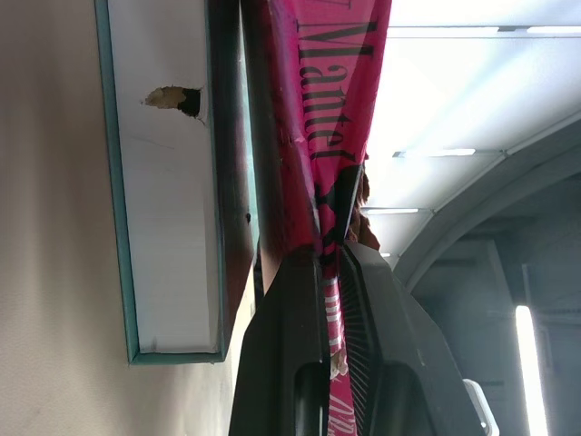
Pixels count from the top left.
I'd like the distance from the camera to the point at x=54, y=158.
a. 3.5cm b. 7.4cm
b
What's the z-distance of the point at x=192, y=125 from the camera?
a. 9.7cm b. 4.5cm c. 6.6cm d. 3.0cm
a
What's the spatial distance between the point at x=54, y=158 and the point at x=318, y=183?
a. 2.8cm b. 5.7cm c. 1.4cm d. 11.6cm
b
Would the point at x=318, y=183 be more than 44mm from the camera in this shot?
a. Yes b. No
a
